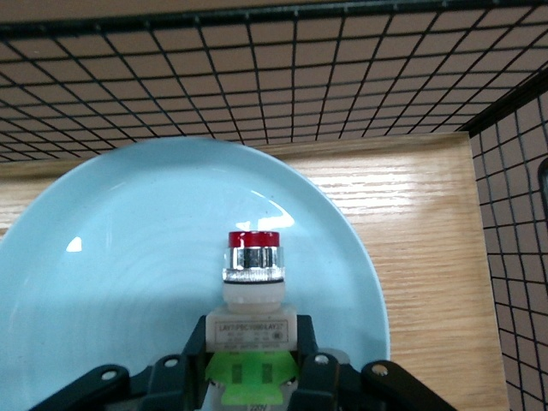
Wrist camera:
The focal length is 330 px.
(1) Straight-line distance, the button at (253, 274) to the plate at (129, 241)? No need to be exact. Spell it out.
Solution: Seventy millimetres
(2) What depth does the camera see the surface at (149, 217) at? No need to be exact. Spell it out.
Solution: One hundred sixty-eight millimetres
(3) For the button at (253, 274) and the plate at (129, 241), whose distance to the camera is larger?
Solution: The plate
